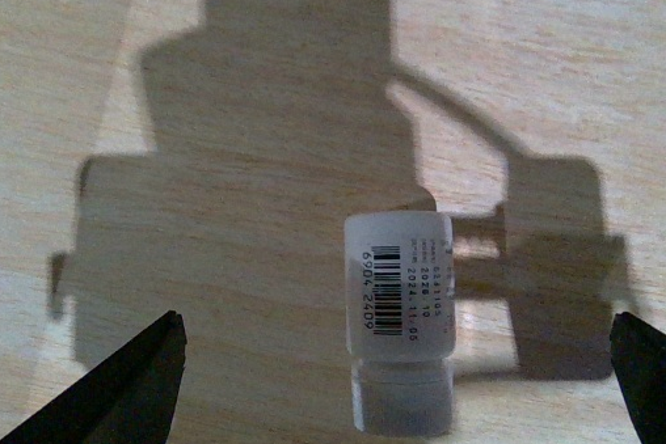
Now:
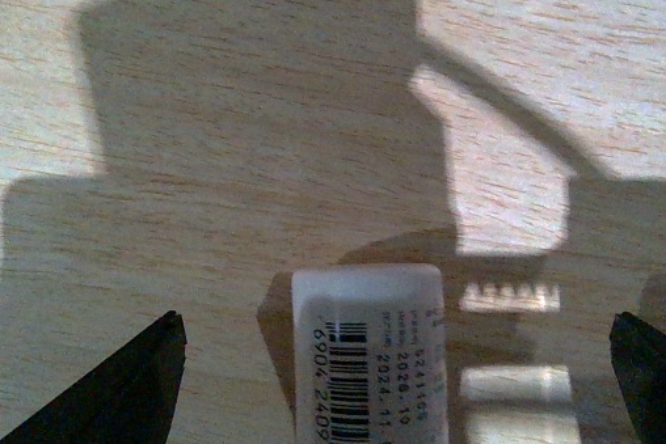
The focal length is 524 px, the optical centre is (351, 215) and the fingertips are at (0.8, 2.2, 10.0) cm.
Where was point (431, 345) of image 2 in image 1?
[445, 265]
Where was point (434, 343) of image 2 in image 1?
[447, 265]
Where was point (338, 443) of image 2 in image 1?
[380, 329]
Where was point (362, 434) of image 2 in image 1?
[397, 322]
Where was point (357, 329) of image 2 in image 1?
[393, 250]
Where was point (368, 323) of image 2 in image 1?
[401, 246]
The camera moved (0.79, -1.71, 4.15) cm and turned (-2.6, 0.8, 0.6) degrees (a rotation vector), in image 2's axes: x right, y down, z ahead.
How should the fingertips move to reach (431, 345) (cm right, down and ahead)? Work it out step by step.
Same point in image 1: (445, 265)
Lens distortion: small
Without the rotation = (445, 265) rotated by (2.6, -0.8, -0.6) degrees = (438, 240)
Parallax in y = 240 - 345 = -105 px
Pixels from centre = 240 - 215 = 25 px
Depth = (focal length × move down - pixels from centre × move ahead) / parallax = (524 × (-1.71) - 25 × 4.15) / (-105) = (-896.04 - 103.75) / (-105) = -999.79 / (-105) = 9.5 cm
Right of the camera = (x - centre x) × depth / focal length = (431 - 351) × 9.5 / 524 = 1.5 cm
Down from the camera = (y - centre y) × depth / focal length = (345 - 215) × 9.5 / 524 = 2.4 cm
Offset = (right, down, depth) - fingertips = (1.5, 2.4, 9.5) - (0.8, 2.2, 10.0) = (0.7, 0.2, -0.5) cm
Between the fingers? yes
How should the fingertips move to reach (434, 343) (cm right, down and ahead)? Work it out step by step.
Same point in image 1: (447, 265)
Lens distortion: small
Without the rotation = (447, 265) rotated by (2.6, -0.8, -0.6) degrees = (440, 240)
Parallax in y = 240 - 343 = -103 px
Pixels from centre = 240 - 215 = 25 px
Depth = (focal length × move down - pixels from centre × move ahead) / parallax = (524 × (-1.71) - 25 × 4.15) / (-103) = (-896.04 - 103.75) / (-103) = -999.79 / (-103) = 9.7 cm
Right of the camera = (x - centre x) × depth / focal length = (434 - 351) × 9.7 / 524 = 1.5 cm
Down from the camera = (y - centre y) × depth / focal length = (343 - 215) × 9.7 / 524 = 2.4 cm
Offset = (right, down, depth) - fingertips = (1.5, 2.4, 9.7) - (0.8, 2.2, 10.0) = (0.7, 0.2, -0.3) cm
Between the fingers? yes
